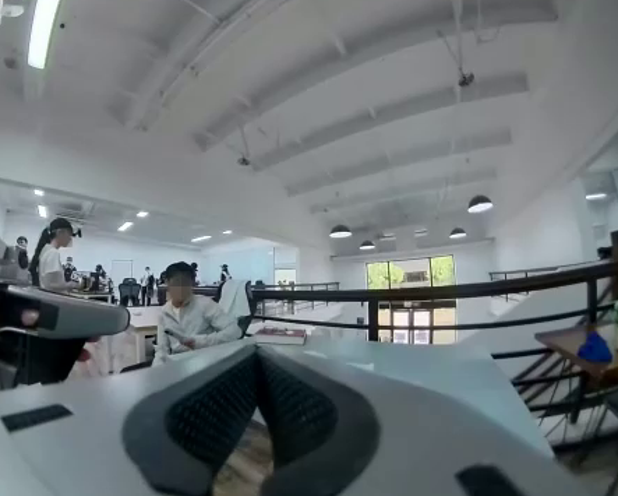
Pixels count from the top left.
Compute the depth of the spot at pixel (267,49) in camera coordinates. 1.96 meters.
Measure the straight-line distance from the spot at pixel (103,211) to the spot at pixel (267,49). 6.37 meters.
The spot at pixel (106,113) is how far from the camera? 1.96 meters.
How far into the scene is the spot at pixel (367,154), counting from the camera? 4.61 meters.
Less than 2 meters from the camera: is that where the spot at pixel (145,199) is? No.
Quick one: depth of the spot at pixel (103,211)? 4.48 meters.
